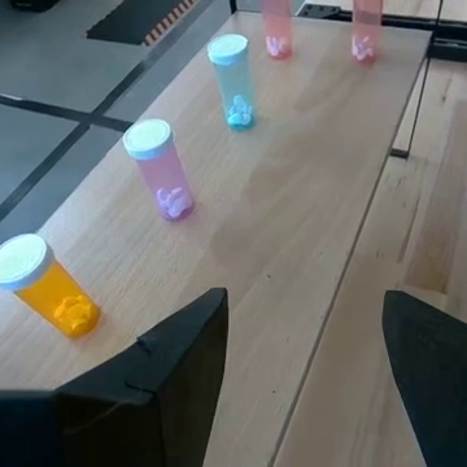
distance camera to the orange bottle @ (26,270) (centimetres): 17.9
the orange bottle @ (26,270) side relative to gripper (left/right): left
